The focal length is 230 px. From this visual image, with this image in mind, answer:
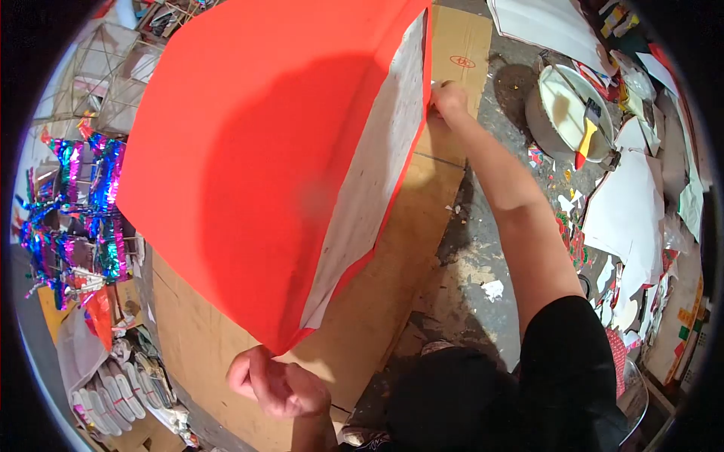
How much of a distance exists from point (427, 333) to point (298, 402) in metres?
0.365

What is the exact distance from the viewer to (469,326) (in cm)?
45.6

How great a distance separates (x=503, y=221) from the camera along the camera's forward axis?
0.259 metres

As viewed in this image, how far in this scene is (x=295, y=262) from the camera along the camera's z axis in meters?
0.135

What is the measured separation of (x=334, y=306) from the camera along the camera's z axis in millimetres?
521

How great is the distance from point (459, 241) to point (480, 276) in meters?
0.089

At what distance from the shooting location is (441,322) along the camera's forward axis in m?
0.470

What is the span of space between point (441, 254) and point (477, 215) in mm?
111

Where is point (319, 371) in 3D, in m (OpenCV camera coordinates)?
(-0.123, 0.344, 0.553)

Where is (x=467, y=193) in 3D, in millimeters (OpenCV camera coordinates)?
(209, -105, 432)

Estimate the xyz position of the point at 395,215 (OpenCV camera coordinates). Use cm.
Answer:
(6.2, -5.9, 47.1)

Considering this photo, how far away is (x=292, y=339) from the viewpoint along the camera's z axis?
163 millimetres

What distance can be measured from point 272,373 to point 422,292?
0.365 metres

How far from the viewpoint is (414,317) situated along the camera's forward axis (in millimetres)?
486

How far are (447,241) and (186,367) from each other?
1.309 m

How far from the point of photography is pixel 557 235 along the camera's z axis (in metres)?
0.186

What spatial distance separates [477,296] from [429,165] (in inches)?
11.68

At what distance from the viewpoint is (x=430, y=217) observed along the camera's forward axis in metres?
0.454
